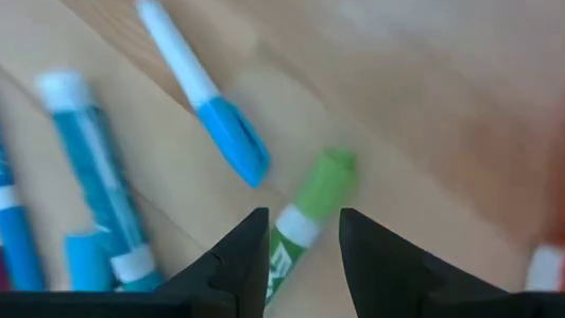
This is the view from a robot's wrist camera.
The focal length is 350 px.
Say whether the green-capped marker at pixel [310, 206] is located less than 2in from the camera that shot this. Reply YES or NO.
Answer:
NO
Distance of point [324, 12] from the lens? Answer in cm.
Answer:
The camera is 13.0cm from point [324, 12].
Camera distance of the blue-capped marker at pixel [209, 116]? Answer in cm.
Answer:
Somewhere near 13.1cm.
